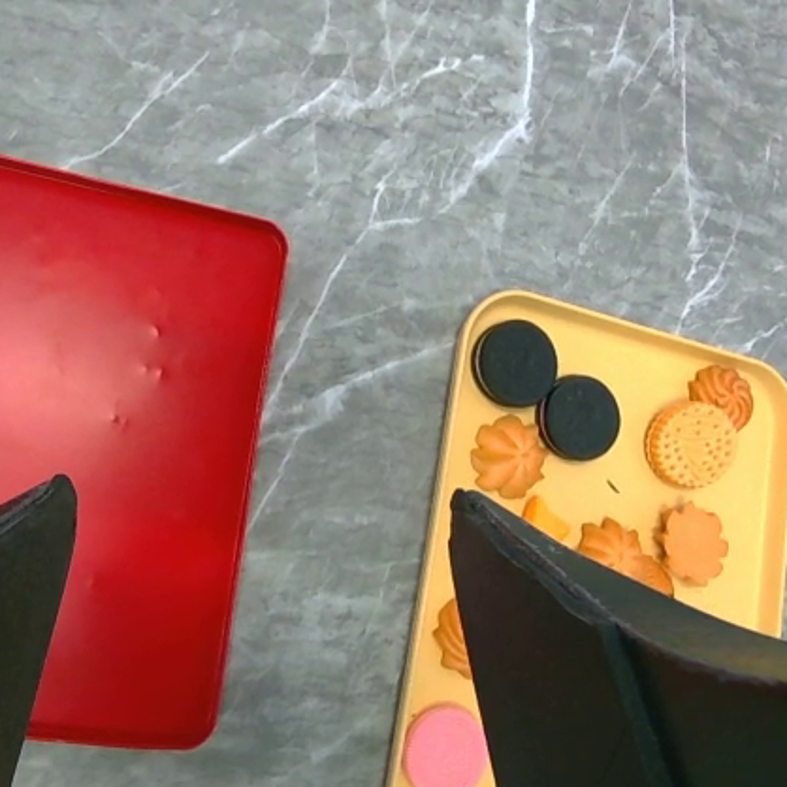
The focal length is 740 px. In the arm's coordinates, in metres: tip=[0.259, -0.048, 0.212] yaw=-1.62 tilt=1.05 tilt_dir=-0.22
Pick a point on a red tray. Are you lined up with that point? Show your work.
Red tray: pixel (17, 324)
Spot straight below the gripper: (153, 510)
Gap right in the picture ~ -0.064 m
Gap up in the picture ~ 0.082 m
Picture right, in the arm's axes = (cos(yaw), sin(yaw)) = (cos(-1.62), sin(-1.62)) = (-0.049, -0.999)
Picture up, in the arm's axes = (-sin(yaw), cos(yaw)) = (0.999, -0.049)
Move = gap right * picture right + gap up * picture up = -0.064 * (-0.049, -0.999) + 0.082 * (0.999, -0.049) = (0.085, 0.060) m
New position = tip + move = (0.259, -0.048) + (0.085, 0.060) = (0.344, 0.012) m
Length of the move = sqrt(0.085**2 + 0.060**2) = 0.104 m
Lined up (within 0.02 m)? 0.104 >= 0.02, so no
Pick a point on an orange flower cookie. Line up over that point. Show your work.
Orange flower cookie: pixel (507, 456)
Spot straight below the gripper: (153, 510)
Gap right in the picture ~ 0.176 m
Gap up in the picture ~ 0.031 m
Picture right, in the arm's axes = (cos(yaw), sin(yaw)) = (cos(-1.62), sin(-1.62)) = (-0.049, -0.999)
Picture up, in the arm's axes = (-sin(yaw), cos(yaw)) = (0.999, -0.049)
Move = gap right * picture right + gap up * picture up = 0.176 * (-0.049, -0.999) + 0.031 * (0.999, -0.049) = (0.022, -0.177) m
New position = tip + move = (0.259, -0.048) + (0.022, -0.177) = (0.281, -0.225) m
Length of the move = sqrt(0.022**2 + (-0.177)**2) = 0.178 m
Lined up to begin with (within 0.02 m)? 0.178 >= 0.02, so no
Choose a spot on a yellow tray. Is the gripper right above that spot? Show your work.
Yellow tray: pixel (644, 364)
Spot straight below the gripper: (153, 510)
Gap right in the picture ~ 0.270 m
Gap up in the picture ~ 0.086 m
Picture right, in the arm's axes = (cos(yaw), sin(yaw)) = (cos(-1.62), sin(-1.62)) = (-0.049, -0.999)
Picture up, in the arm's axes = (-sin(yaw), cos(yaw)) = (0.999, -0.049)
Move = gap right * picture right + gap up * picture up = 0.270 * (-0.049, -0.999) + 0.086 * (0.999, -0.049) = (0.073, -0.274) m
New position = tip + move = (0.259, -0.048) + (0.073, -0.274) = (0.332, -0.322) m
Length of the move = sqrt(0.073**2 + (-0.274)**2) = 0.284 m
Lined up (within 0.02 m)? 0.284 >= 0.02, so no
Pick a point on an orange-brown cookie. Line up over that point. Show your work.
Orange-brown cookie: pixel (691, 439)
Spot straight below the gripper: (153, 510)
Gap right in the picture ~ 0.286 m
Gap up in the picture ~ 0.043 m
Picture right, in the arm's axes = (cos(yaw), sin(yaw)) = (cos(-1.62), sin(-1.62)) = (-0.049, -0.999)
Picture up, in the arm's axes = (-sin(yaw), cos(yaw)) = (0.999, -0.049)
Move = gap right * picture right + gap up * picture up = 0.286 * (-0.049, -0.999) + 0.043 * (0.999, -0.049) = (0.029, -0.288) m
New position = tip + move = (0.259, -0.048) + (0.029, -0.288) = (0.288, -0.336) m
Length of the move = sqrt(0.029**2 + (-0.288)**2) = 0.289 m
Lined up to begin with (within 0.02 m)? 0.289 >= 0.02, so no
